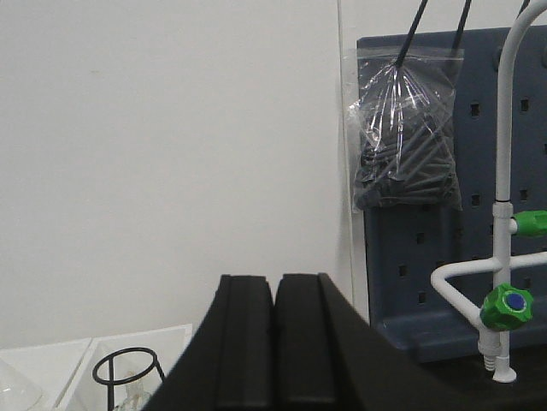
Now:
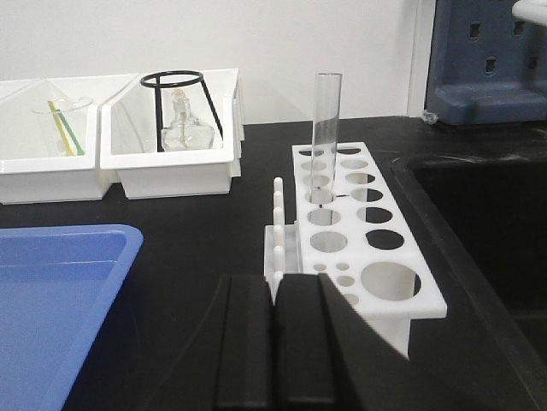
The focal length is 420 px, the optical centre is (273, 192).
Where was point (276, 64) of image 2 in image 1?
hidden
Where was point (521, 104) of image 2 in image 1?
[456, 342]
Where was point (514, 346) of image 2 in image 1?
out of view
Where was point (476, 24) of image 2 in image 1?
[403, 266]
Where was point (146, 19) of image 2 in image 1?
[103, 278]
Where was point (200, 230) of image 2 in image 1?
out of view
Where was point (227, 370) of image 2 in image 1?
on the gripper
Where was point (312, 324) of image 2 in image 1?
on the gripper
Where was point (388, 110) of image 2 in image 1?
hidden
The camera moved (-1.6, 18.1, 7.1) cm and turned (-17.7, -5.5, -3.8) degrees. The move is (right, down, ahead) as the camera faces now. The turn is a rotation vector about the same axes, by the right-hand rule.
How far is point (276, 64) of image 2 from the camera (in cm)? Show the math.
Same point in image 1: hidden, so can't triangulate
Depth by eye ≈ 72.1 cm
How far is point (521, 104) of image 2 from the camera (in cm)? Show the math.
Same point in image 1: (456, 342)
Lens distortion: small
Corrected for the turn = (456, 342) rotated by (17.7, 5.5, 3.8) degrees = (487, 222)
Disparity in y = 222 - 104 = 118 px
Pixels from centre = 222 - 192 = 30 px
Depth = (focal length * move down - pixels from centre * move ahead) / disparity = (420 * 18.1 - 30 * 7.1) / 118 = (7602 - 213) / 118 = 7389 / 118 = 62.6 cm
